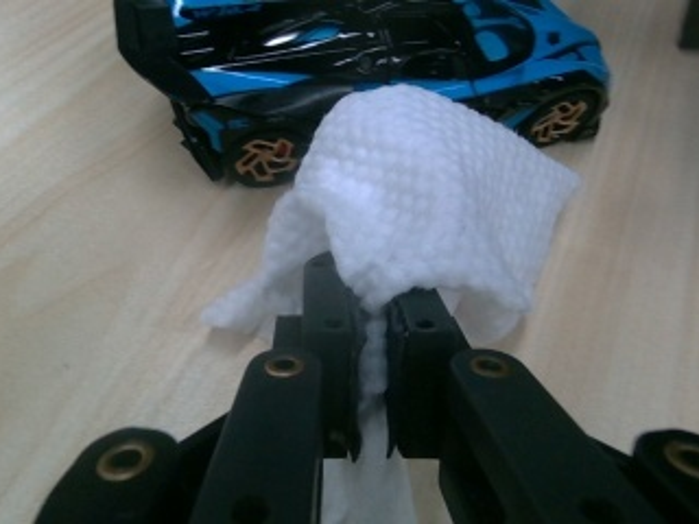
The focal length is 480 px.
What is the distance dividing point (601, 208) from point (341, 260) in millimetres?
107

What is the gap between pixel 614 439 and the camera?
0.11 metres

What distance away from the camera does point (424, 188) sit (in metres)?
0.08

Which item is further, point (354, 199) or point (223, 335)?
point (223, 335)

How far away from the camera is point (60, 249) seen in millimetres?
113

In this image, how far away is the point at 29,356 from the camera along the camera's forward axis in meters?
0.10

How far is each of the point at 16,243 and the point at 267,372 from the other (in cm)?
9.0

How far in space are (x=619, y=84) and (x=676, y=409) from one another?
0.12 metres

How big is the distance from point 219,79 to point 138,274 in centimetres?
5.1

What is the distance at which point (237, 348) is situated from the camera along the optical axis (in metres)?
0.10

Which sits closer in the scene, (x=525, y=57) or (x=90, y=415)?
(x=90, y=415)

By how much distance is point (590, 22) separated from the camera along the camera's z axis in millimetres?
203

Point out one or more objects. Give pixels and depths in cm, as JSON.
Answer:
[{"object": "white wipe", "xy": [420, 184], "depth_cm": 8.3}]

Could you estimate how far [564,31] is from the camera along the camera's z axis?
155mm

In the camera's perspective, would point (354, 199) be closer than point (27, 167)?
Yes

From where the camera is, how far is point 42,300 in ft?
0.35

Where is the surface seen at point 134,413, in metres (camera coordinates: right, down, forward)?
(-0.046, 0.032, 0.097)

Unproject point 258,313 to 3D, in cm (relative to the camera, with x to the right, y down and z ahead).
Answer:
(-2.0, 1.1, 10.4)
